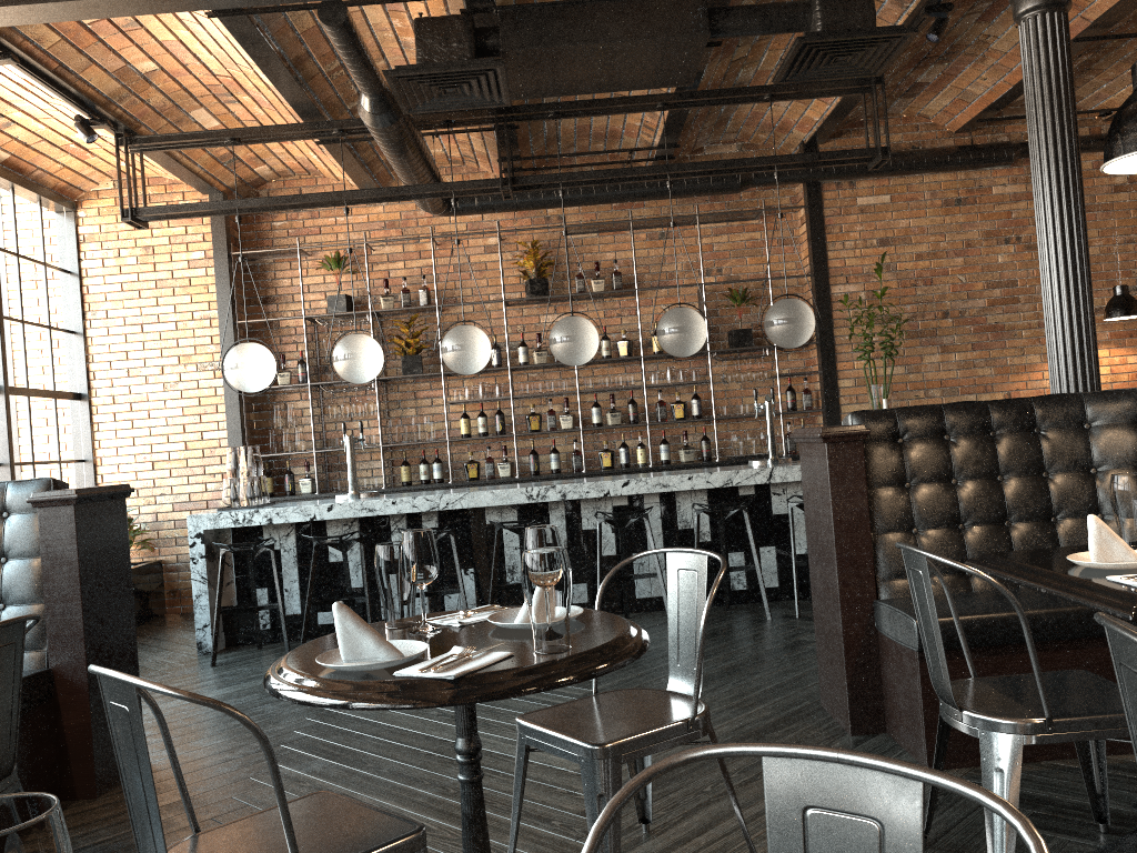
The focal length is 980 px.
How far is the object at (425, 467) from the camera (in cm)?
848.1
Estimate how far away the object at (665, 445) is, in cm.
846.3
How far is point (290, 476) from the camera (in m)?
8.38
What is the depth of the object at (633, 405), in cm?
846.3
